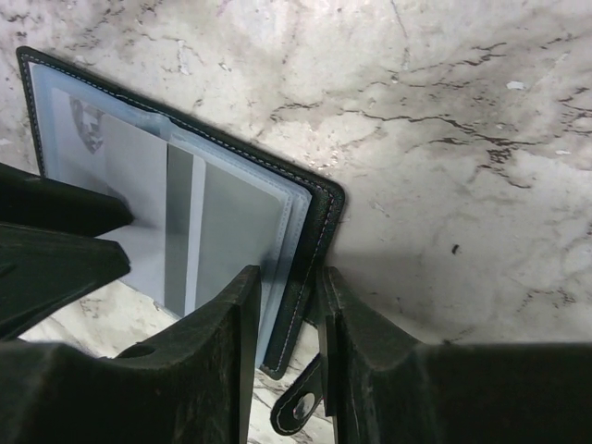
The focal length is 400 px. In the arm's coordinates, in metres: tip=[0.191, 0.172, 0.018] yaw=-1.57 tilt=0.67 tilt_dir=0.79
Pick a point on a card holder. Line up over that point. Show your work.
Card holder: pixel (314, 193)
Where the gripper would land: (294, 269)
Gap right in the picture ~ 0.008 m
Gap up in the picture ~ 0.032 m
Picture right, in the arm's axes = (cos(yaw), sin(yaw)) = (cos(-1.57), sin(-1.57)) = (0.001, -1.000)
Picture up, in the arm's axes = (-sin(yaw), cos(yaw)) = (1.000, 0.001)
Move = gap right * picture right + gap up * picture up = 0.008 * (0.001, -1.000) + 0.032 * (1.000, 0.001) = (0.032, -0.008) m
Goal = tip + move = (0.191, 0.172) + (0.032, -0.008) = (0.223, 0.164) m
Distance to move = sqrt(0.032**2 + (-0.008)**2) = 0.033 m
Lined up before the move (within 0.02 m)? 0.033 >= 0.02, so no
